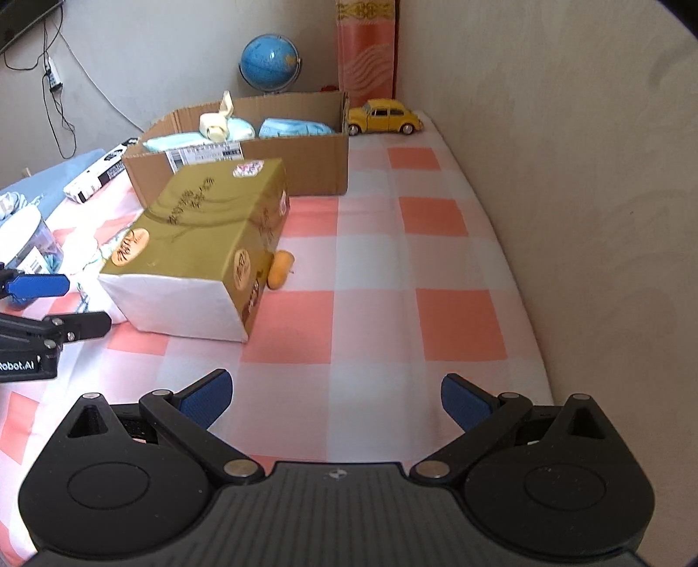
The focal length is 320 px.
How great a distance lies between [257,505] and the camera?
0.05m

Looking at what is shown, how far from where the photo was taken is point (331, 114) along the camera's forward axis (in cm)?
34.5

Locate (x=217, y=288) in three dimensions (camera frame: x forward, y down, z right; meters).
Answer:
(0.160, -0.006, -0.063)

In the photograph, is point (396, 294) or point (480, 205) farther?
point (480, 205)

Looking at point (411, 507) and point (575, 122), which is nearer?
point (411, 507)

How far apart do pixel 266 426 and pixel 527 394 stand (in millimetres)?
155

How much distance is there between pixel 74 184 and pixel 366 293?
0.47 m

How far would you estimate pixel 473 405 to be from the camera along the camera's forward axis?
0.324 ft

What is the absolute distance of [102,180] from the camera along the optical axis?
36.1 cm

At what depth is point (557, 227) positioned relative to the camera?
0.17m

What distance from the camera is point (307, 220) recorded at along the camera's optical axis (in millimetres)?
275

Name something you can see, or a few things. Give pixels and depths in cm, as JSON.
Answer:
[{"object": "bench", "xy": [371, 244], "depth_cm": 25.2}]

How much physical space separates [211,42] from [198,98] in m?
0.26

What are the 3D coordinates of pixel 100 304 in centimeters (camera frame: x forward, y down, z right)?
(19.1, 0.4, -17.5)

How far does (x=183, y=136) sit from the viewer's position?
11.31 inches

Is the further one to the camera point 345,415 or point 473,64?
point 473,64

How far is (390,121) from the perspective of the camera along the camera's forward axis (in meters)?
0.38

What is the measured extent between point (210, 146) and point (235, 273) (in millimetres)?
155
